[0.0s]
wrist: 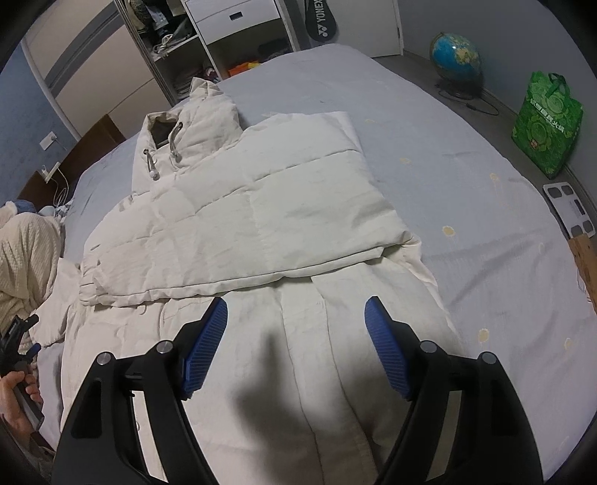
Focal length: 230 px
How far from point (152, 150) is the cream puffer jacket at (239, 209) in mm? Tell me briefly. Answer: Roughly 296 millimeters.
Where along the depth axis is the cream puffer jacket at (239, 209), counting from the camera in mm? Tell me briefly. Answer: Close to 216 millimeters.
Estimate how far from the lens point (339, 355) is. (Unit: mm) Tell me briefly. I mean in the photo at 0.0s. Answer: About 128 millimeters.
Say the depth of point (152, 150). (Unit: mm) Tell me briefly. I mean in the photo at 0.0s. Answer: Estimated at 349 millimeters.
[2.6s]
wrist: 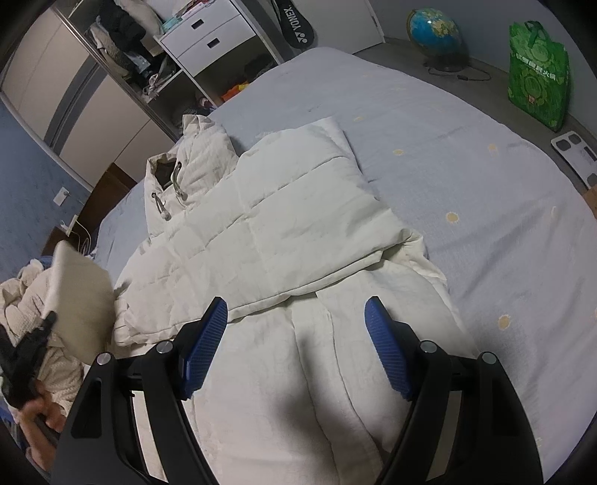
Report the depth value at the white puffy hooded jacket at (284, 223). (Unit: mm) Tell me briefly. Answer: About 206 millimeters.
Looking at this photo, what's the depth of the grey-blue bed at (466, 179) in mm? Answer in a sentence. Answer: The grey-blue bed at (466, 179) sits about 184 millimeters away.
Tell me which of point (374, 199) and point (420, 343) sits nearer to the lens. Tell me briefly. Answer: Should be point (420, 343).
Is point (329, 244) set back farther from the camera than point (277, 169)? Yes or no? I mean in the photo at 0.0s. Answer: No.
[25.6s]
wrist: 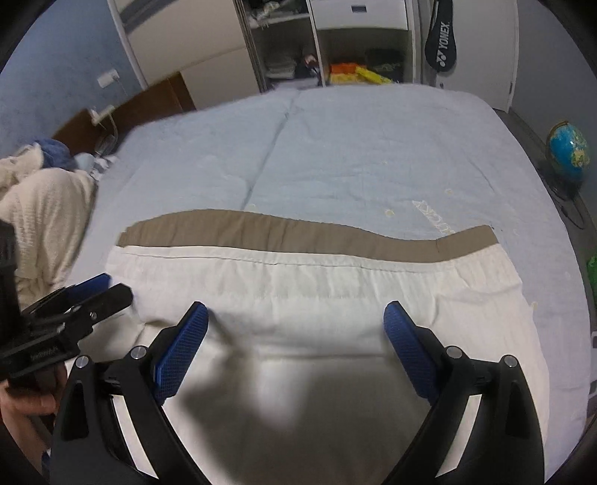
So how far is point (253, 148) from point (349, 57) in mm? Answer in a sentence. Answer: I'd say 1428 millimeters.
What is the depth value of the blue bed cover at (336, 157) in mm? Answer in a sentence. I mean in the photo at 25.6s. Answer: It's 382 millimeters away.
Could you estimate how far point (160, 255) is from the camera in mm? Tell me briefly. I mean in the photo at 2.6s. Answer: Roughly 335 millimeters from the viewpoint.
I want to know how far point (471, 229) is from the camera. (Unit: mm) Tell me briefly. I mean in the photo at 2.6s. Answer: About 161 millimeters.
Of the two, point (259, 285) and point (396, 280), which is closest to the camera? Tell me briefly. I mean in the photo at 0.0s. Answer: Point (396, 280), it seems.
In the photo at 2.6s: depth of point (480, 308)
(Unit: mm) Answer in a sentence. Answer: I'd say 130 millimeters.
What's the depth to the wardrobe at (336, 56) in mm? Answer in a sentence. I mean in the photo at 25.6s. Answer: It's about 1216 millimeters away.
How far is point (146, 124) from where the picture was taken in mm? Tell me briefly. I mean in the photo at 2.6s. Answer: Approximately 1157 millimeters.
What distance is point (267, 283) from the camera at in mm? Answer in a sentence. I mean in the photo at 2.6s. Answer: It's roughly 194 millimeters from the lens.
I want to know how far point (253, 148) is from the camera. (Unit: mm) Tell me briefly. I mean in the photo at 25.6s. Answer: Roughly 462 millimeters.
